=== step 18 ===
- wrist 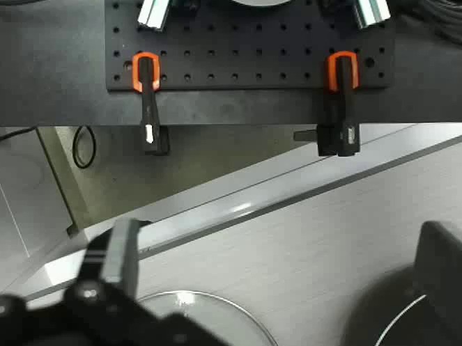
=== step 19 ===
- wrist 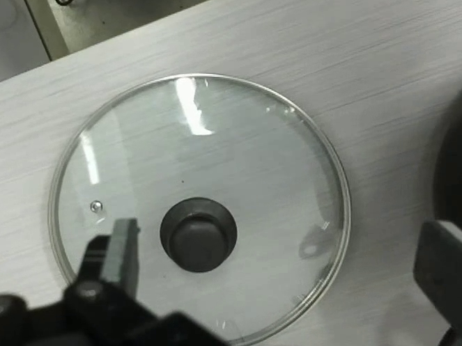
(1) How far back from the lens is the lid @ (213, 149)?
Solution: 422 millimetres.
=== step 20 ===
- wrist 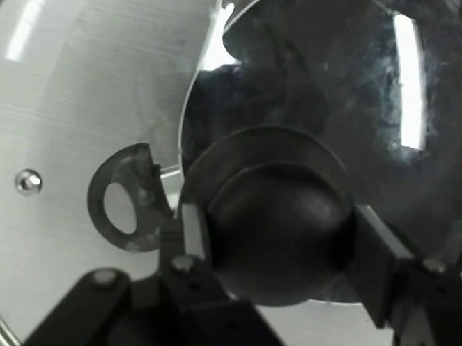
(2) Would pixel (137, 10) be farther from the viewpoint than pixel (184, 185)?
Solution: Yep.
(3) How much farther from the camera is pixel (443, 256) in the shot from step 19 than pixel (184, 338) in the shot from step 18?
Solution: 60 millimetres.
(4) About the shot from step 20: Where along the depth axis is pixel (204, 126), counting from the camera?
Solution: 207 millimetres.
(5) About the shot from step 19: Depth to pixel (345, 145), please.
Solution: 429 millimetres.
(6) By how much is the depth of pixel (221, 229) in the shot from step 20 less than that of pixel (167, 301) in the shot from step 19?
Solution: 303 millimetres.
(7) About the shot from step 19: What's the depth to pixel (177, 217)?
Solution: 375 millimetres.
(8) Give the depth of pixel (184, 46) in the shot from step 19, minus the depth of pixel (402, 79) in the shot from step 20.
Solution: 192 millimetres.
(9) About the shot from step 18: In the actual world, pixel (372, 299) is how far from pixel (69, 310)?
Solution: 558 millimetres.
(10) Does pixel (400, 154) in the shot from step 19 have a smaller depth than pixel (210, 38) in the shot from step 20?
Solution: Nope.
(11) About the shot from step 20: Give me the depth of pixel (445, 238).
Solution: 225 millimetres.
